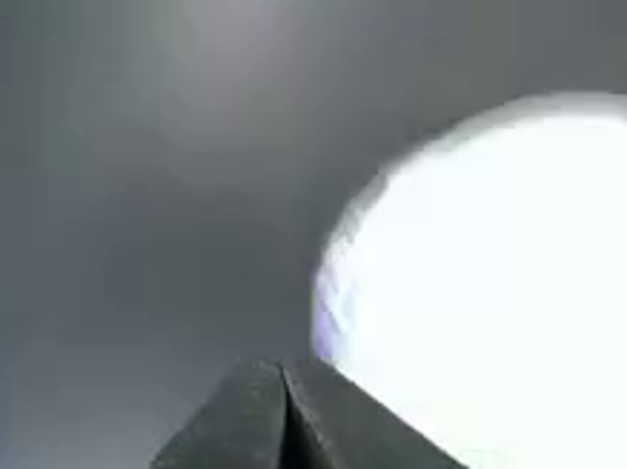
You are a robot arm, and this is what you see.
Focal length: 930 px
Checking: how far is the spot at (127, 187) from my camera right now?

It's 0.186 m away.

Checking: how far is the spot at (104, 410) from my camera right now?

It's 0.187 m away.

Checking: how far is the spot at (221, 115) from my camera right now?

It's 0.190 m away.

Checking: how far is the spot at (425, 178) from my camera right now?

It's 0.197 m away.

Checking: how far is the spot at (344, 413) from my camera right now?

It's 0.088 m away.

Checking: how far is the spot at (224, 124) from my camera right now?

It's 0.190 m away.

